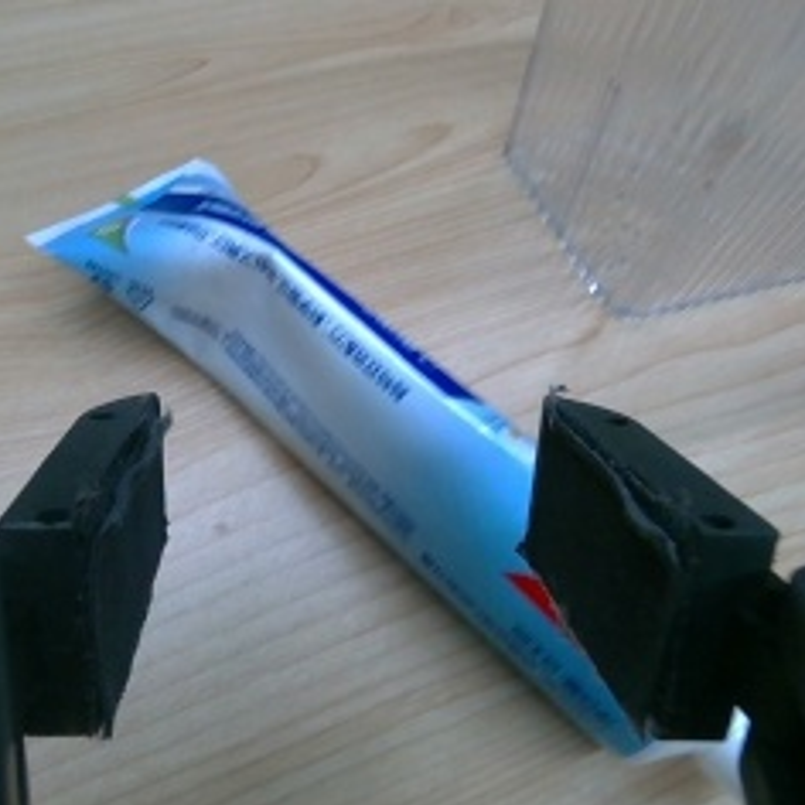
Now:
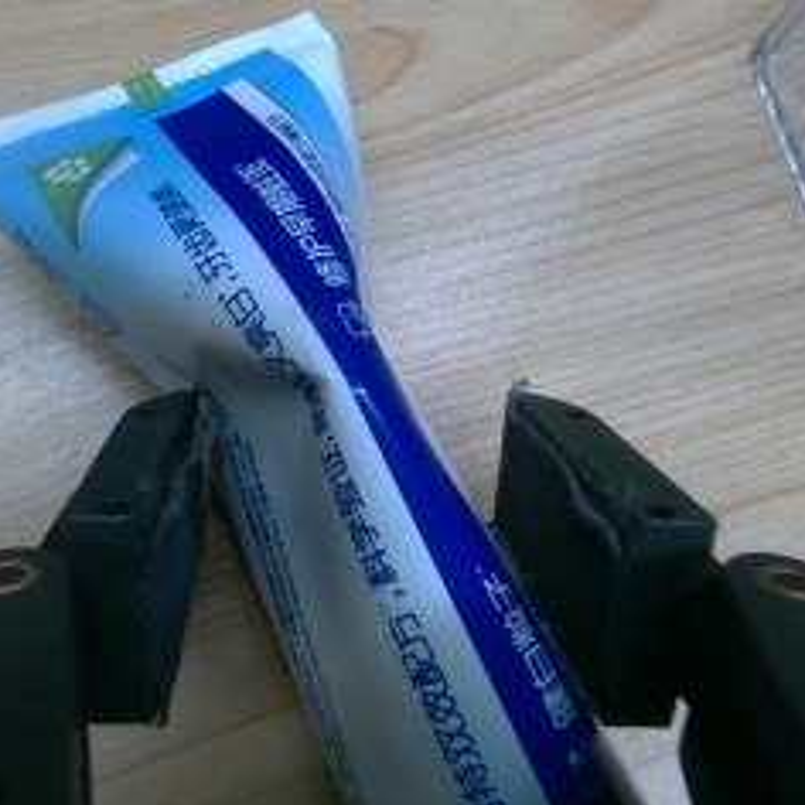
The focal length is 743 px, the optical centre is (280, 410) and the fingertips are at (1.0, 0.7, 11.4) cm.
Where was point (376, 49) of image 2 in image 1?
[296, 165]
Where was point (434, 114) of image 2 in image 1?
[332, 191]
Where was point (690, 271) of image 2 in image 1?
[484, 252]
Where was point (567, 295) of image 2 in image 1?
[417, 268]
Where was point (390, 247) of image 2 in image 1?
[315, 253]
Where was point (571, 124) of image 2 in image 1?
[408, 190]
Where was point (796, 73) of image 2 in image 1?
[528, 157]
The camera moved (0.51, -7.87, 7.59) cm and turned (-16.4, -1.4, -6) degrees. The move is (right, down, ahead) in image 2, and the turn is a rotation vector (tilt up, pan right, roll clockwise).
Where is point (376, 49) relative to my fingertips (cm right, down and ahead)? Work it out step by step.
Same point in image 1: (296, 165)
Lens distortion: small
Corrected for the turn = (296, 165) rotated by (16.4, 1.4, 6) degrees = (360, -99)
Parallax in y = -99 − 49 = -148 px
Pixels from centre = -99 − 410 = -509 px
Depth = (focal length × move down − pixels from centre × move ahead) / parallax = (743 × (-7.87) − (-509) × 7.59) / (-148) = (-5847.41 − (-3863.31)) / (-148) = -1984.1 / (-148) = 13.4 cm
Right of the camera = (x − centre x) × depth / focal length = (376 − 280) × 13.4 / 743 = 1.7 cm
Down from the camera = (y − centre y) × depth / focal length = (49 − 410) × 13.4 / 743 = -6.5 cm
From the fingertips = (right, down, depth) − fingertips = (1.7, -6.5, 13.4) − (1.0, 0.7, 11.4) = (0.7, -7.2, 2.0) cm
Between the fingers? no
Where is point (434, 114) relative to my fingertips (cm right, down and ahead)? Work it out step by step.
Same point in image 1: (332, 191)
Lens distortion: small
Corrected for the turn = (332, 191) rotated by (16.4, 1.4, 6) degrees = (397, -61)
Parallax in y = -61 − 114 = -175 px
Pixels from centre = -61 − 410 = -471 px
Depth = (focal length × move down − pixels from centre × move ahead) / parallax = (743 × (-7.87) − (-471) × 7.59) / (-175) = (-5847.41 − (-3574.89)) / (-175) = -2272.52 / (-175) = 13.0 cm
Right of the camera = (x − centre x) × depth / focal length = (434 − 280) × 13.0 / 743 = 2.7 cm
Down from the camera = (y − centre y) × depth / focal length = (114 − 410) × 13.0 / 743 = -5.2 cm
From the fingertips = (right, down, depth) − fingertips = (2.7, -5.2, 13.0) − (1.0, 0.7, 11.4) = (1.7, -5.9, 1.6) cm
Between the fingers? no
